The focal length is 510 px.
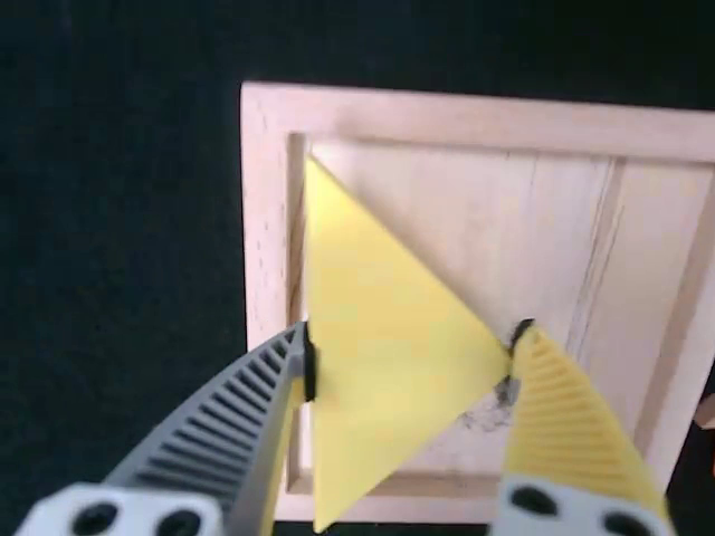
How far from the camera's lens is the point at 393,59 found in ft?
0.358

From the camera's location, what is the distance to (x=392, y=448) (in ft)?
0.383

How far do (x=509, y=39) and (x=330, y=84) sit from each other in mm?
39

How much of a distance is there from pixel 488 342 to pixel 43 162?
0.351 ft

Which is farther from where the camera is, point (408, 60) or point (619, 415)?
point (619, 415)

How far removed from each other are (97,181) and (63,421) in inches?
2.69

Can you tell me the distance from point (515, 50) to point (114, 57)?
0.085 meters

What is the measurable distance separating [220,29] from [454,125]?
2.10 inches

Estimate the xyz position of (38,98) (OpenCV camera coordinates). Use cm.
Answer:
(-6.7, -3.5, 11.1)

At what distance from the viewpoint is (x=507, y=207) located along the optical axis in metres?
0.119

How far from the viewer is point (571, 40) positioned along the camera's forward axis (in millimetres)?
108

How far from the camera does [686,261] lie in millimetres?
125

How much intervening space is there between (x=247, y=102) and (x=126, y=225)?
4.1cm

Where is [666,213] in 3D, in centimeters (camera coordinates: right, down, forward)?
(7.6, -1.1, 12.1)

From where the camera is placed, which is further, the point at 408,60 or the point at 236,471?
the point at 408,60

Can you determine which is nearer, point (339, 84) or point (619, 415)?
point (339, 84)

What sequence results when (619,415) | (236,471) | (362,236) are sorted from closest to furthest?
(236,471) < (362,236) < (619,415)

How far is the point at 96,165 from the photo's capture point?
0.378ft

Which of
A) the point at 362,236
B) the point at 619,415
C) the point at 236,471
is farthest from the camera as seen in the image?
the point at 619,415

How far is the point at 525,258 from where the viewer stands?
0.409ft

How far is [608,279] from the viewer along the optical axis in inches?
5.00

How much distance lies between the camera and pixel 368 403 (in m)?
0.115

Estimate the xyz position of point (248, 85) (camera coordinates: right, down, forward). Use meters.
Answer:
(-0.021, -0.038, 0.109)
